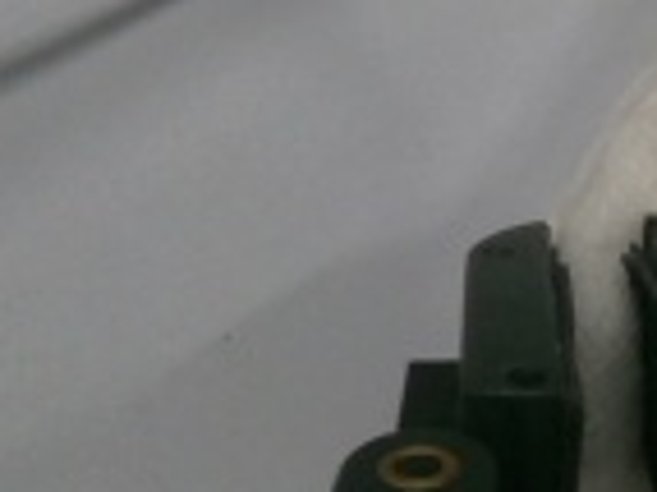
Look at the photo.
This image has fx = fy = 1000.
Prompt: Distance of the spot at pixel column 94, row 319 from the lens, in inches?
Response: 4.6

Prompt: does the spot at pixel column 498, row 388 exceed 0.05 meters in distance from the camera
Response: Yes

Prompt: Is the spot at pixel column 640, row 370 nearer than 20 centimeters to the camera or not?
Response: Yes

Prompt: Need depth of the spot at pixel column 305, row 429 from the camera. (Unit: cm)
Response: 11.0

